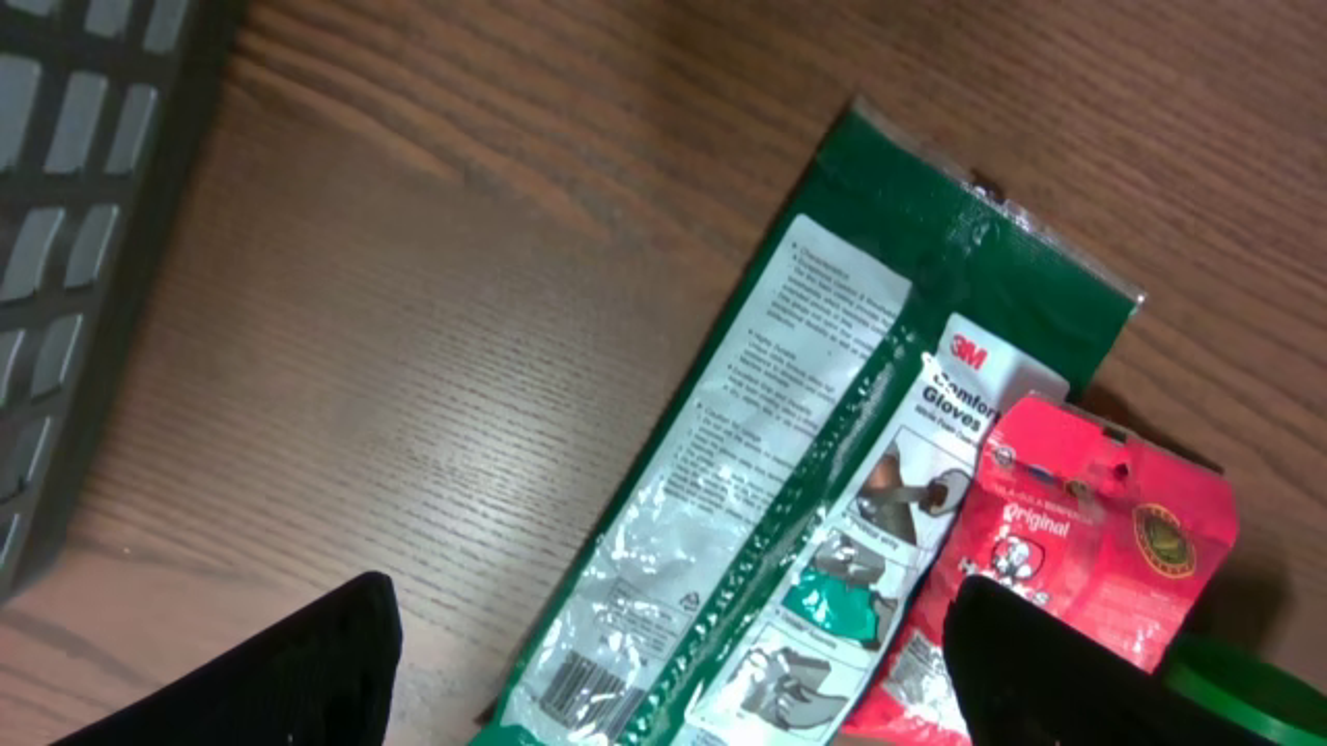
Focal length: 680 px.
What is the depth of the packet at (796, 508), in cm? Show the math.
Real size ≈ 11.9 cm
Edges: (662, 421), (913, 583)
Size in the image = √((913 - 662)² + (583 - 421)²) = 299 px
Depth = focal length · real size / size in the image = 680 · 11.9 / 299 = 27.1 cm
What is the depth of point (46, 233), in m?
0.174
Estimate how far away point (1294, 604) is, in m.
0.295
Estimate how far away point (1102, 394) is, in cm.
27.1
